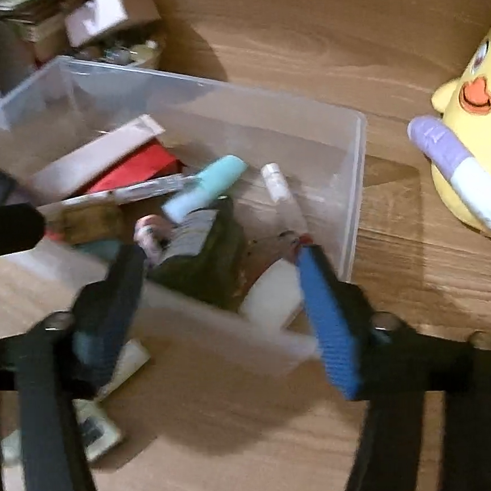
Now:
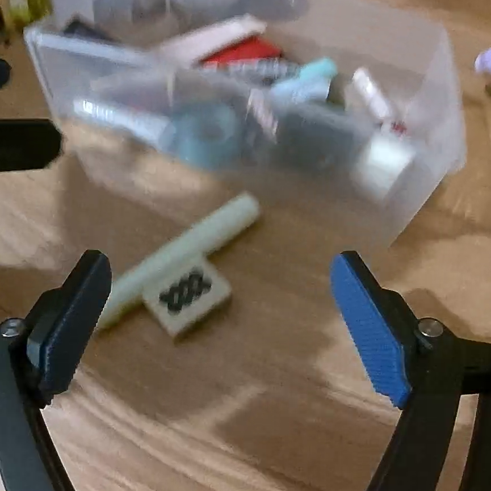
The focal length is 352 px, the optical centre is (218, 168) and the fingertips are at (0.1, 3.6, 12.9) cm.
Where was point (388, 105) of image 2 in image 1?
[295, 210]
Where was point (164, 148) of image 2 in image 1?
[63, 280]
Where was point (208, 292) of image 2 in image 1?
[102, 438]
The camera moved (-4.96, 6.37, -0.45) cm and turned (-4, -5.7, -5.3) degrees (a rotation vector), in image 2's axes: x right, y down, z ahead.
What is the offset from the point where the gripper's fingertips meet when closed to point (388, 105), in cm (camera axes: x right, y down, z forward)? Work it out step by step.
In image 1: (295, 210)
Lens distortion: too large to triangulate
Estimated depth ~ 23.4 cm
Right of the camera ~ 12.5 cm
Down from the camera ~ -4.7 cm
From the fingertips = (right, down, depth) - fingertips = (12.5, -4.7, 23.4) - (0.1, 3.6, 12.9) = (12.4, -8.3, 10.5) cm
If I closed now, would that point be between the fingertips? no
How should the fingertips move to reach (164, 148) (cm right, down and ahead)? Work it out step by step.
In image 1: (63, 280)
Lens distortion: too large to triangulate
Estimated depth ~ 21.8 cm
Right of the camera = (x - centre x) * depth / focal length = (164 - 218) * 21.8 / 352 = -3.3 cm
Down from the camera = (y - centre y) * depth / focal length = (148 - 168) * 21.8 / 352 = -1.2 cm
From the fingertips = (right, down, depth) - fingertips = (-3.3, -1.2, 21.8) - (0.1, 3.6, 12.9) = (-3.4, -4.8, 8.9) cm
If I closed now, would that point be between the fingertips? no
